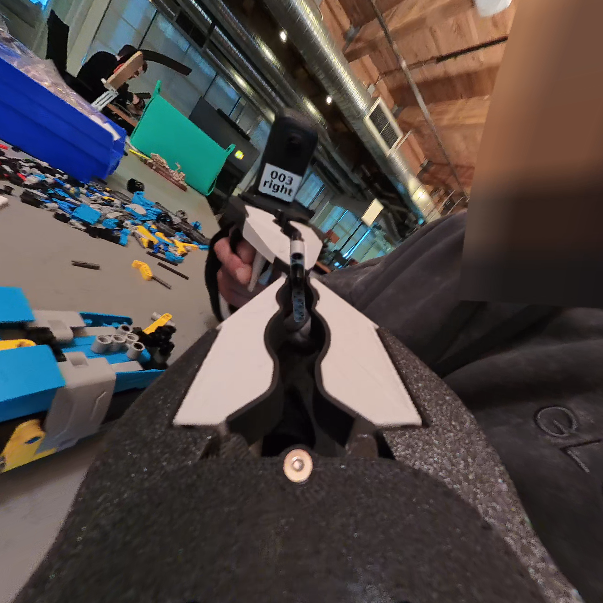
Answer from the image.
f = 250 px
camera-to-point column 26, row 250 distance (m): 0.23
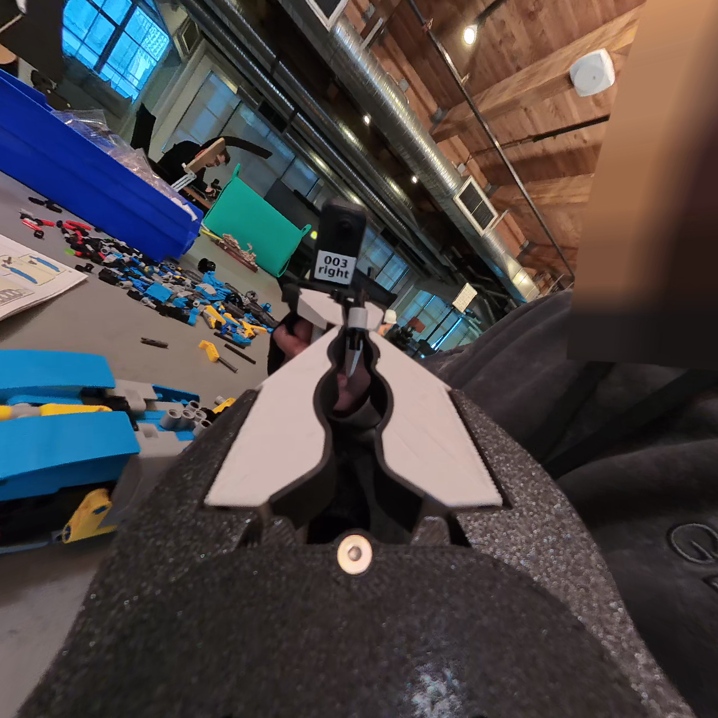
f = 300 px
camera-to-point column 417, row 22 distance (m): 3.04
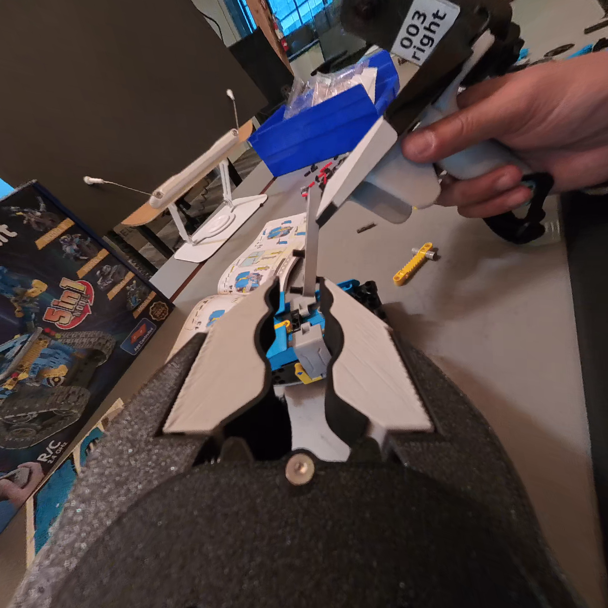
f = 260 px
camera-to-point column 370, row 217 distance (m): 0.34
